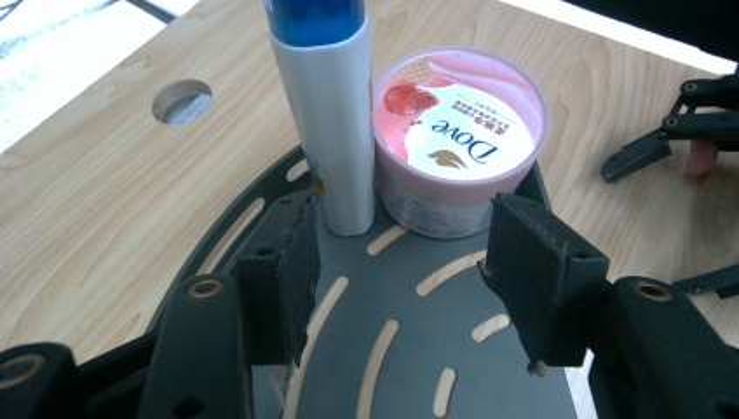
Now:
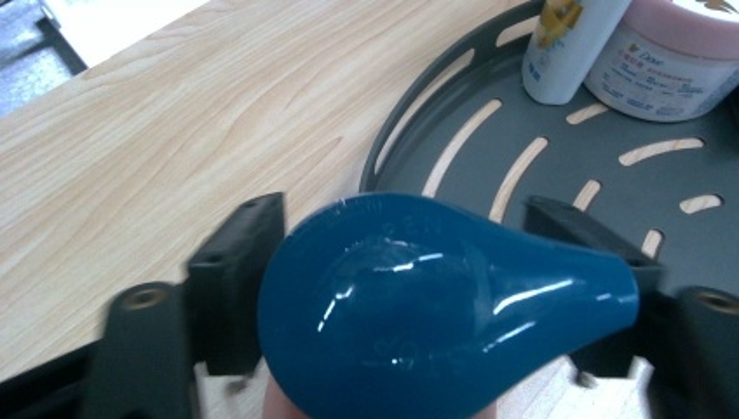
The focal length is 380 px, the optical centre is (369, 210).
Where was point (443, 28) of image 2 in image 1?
[249, 155]
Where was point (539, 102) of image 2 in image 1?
[339, 235]
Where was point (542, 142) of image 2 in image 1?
[343, 281]
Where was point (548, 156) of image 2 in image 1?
[348, 298]
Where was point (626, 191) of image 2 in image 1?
[422, 326]
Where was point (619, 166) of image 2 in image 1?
[417, 298]
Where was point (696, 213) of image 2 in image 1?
[485, 340]
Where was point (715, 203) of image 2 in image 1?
[504, 323]
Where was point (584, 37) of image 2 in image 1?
[342, 197]
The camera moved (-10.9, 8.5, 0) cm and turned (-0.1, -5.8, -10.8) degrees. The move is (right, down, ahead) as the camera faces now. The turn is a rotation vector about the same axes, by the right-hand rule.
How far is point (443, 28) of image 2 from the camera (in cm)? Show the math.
Match in image 1: (249, 155)
Lens distortion: small
With the camera's turn undone = (249, 155) rotated by (0.1, 5.8, 10.8) degrees = (302, 138)
Shift in x = 302 − 443 = -141 px
Pixels from centre = 302 − 369 = -67 px
Depth = (focal length × move right − pixels from centre × move ahead) ÷ shift = (380 × (-10.9) − (-67) × 0) ÷ (-141) = (-4142 − 0) ÷ (-141) = -4142 ÷ (-141) = 29.4 cm
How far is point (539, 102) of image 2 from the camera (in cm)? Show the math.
Match in image 1: (339, 235)
Lens distortion: small
With the camera's turn undone = (339, 235) rotated by (0.1, 5.8, 10.8) degrees = (373, 232)
Shift in x = 373 − 539 = -166 px
Pixels from centre = 373 − 369 = 4 px
Depth = (focal length × move right − pixels from centre × move ahead) ÷ shift = (380 × (-10.9) − 4 × 0) ÷ (-166) = (-4142 − 0) ÷ (-166) = -4142 ÷ (-166) = 25.0 cm
